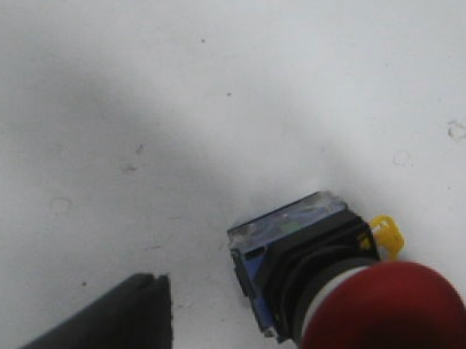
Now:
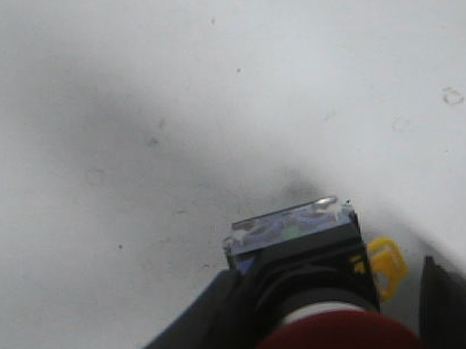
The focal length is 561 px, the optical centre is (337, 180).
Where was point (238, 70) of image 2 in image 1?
[228, 93]
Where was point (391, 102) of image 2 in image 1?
[392, 134]
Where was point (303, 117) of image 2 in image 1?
[297, 147]
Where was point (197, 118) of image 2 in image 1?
[181, 144]
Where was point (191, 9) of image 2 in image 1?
[179, 25]
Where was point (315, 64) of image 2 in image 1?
[312, 90]
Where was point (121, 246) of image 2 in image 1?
[87, 283]
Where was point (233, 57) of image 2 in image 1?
[224, 79]
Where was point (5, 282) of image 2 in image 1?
out of view
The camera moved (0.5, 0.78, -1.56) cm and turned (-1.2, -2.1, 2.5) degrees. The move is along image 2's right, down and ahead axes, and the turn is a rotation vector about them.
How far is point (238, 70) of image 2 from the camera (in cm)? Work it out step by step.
Match in image 1: (228, 93)
Lens distortion: small
With the camera's turn undone = (228, 93) rotated by (1.2, 2.1, -2.5) degrees = (245, 86)
Parallax in y = 86 − 70 = 16 px
Pixels from centre = 86 − 180 = -94 px
Depth = (focal length × move down − pixels from centre × move ahead) / parallax = (561 × 0.78 − (-94) × (-1.56)) / 16 = (437.58 − 146.64) / 16 = 290.94 / 16 = 18.2 cm
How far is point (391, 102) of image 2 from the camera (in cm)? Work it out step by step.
Match in image 1: (392, 134)
Lens distortion: small
With the camera's turn undone = (392, 134) rotated by (1.2, 2.1, -2.5) degrees = (411, 119)
Parallax in x = 411 − 391 = 20 px
Pixels from centre = 411 − 337 = 74 px
Depth = (focal length × move right − pixels from centre × move ahead) / parallax = (561 × 0.5 − 74 × (-1.56)) / 20 = (280.5 − (-115.44)) / 20 = 395.94 / 20 = 19.8 cm
